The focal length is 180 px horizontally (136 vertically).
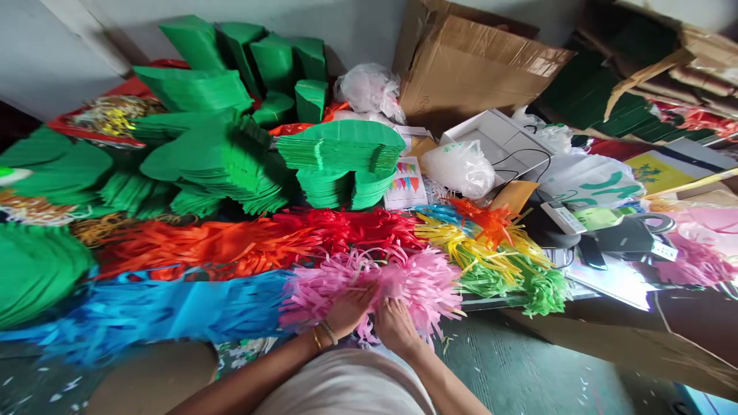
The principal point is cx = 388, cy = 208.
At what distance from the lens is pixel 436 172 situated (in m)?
0.656

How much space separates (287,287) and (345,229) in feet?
0.713

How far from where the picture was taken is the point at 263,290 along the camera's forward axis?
0.417 m

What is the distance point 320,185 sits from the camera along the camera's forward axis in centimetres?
42.1

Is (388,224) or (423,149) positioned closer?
(388,224)

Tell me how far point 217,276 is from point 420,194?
60.8 cm

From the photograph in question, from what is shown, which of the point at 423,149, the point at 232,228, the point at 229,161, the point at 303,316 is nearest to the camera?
the point at 229,161

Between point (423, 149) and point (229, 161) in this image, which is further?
point (423, 149)

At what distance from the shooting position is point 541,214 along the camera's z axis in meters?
0.614

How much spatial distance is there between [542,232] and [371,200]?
0.586 m

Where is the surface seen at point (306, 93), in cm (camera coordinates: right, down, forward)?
(-28.7, -53.8, 63.7)

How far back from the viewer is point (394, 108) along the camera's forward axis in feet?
2.246

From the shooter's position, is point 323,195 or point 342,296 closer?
point 342,296

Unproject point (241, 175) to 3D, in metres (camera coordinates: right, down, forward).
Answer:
(-0.282, -0.083, 0.349)

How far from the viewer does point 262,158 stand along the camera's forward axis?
0.428 m

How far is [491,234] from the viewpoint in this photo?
0.590 meters

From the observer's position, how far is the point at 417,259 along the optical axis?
19.26 inches

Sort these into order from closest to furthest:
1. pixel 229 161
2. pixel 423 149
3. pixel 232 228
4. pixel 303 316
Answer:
1. pixel 229 161
2. pixel 303 316
3. pixel 232 228
4. pixel 423 149

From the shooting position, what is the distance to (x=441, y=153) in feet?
2.082

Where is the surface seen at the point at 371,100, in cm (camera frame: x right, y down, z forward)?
(-5.8, -51.0, 64.6)

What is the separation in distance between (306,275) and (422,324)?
0.305 metres

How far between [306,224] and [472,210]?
515 mm

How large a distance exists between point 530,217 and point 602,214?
223 millimetres
